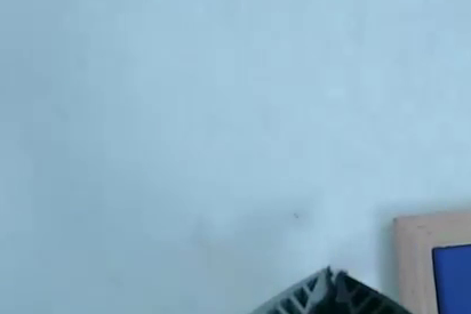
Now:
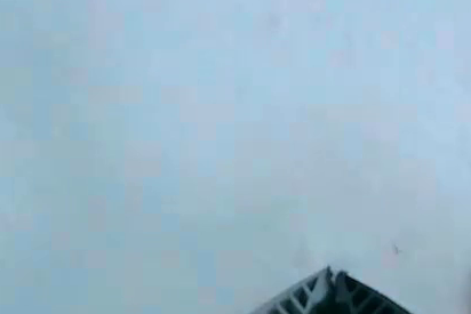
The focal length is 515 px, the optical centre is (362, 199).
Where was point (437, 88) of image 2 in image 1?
[324, 40]
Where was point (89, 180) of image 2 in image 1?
out of view
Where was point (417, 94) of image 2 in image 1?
[304, 48]
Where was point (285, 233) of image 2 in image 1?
[179, 208]
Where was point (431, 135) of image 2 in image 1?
[322, 90]
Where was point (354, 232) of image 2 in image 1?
[251, 200]
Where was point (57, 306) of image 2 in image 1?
out of view
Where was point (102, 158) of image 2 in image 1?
out of view
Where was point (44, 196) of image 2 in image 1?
out of view
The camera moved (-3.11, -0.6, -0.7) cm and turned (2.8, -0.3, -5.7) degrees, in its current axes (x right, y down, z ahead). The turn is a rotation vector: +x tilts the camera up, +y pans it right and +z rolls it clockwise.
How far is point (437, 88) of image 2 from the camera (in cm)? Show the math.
Same point in image 1: (324, 40)
Lens distortion: small
Corrected for the turn = (324, 40) rotated by (-2.8, 0.3, 5.7) degrees = (342, 64)
Disparity in x = 342 − 437 = -95 px
Pixels from centre = 342 − 362 = -20 px
Depth = (focal length × move right − pixels from centre × move ahead) ÷ disparity = (515 × (-3.11) − (-20) × (-0.7)) ÷ (-95) = (-1601.65 − 14) ÷ (-95) = -1615.65 ÷ (-95) = 17.0 cm
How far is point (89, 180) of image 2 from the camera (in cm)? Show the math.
Same point in image 1: out of view, so can't triangulate
Estimated depth ≈ 17.4 cm
